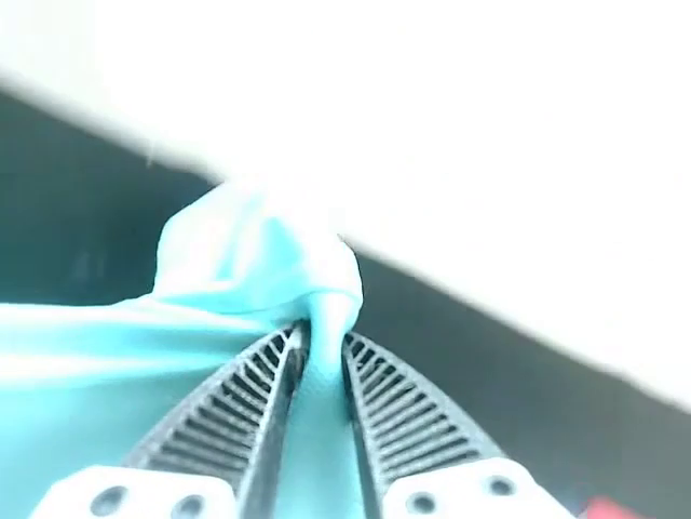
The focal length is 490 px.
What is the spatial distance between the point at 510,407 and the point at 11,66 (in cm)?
57.2

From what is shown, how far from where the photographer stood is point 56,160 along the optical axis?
0.44 metres

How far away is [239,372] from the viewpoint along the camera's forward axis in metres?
0.11

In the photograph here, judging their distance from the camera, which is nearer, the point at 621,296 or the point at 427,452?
the point at 427,452

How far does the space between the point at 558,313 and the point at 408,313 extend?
14.8 centimetres

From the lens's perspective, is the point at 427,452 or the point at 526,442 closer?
the point at 427,452

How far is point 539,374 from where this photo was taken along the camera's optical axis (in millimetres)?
417

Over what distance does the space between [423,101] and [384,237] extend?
13.4cm

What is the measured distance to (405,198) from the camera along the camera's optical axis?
17.45 inches

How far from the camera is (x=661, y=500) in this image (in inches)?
14.57

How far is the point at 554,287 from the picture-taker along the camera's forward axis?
44.7 cm

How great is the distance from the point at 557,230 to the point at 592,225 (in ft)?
0.09

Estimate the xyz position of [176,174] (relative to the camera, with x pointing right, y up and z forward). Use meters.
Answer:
(-0.168, 0.080, 0.459)

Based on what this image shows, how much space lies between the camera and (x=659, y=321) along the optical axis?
433 millimetres

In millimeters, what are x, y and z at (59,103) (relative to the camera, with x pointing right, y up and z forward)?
(-291, 154, 480)

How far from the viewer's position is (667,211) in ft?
1.27

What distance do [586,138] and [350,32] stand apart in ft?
0.66

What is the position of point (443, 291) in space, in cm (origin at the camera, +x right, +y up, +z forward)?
(8.1, -2.9, 44.8)

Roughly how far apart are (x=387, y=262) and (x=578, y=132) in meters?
0.19

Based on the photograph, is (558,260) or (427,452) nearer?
(427,452)

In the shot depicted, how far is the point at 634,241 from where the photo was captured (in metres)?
0.41
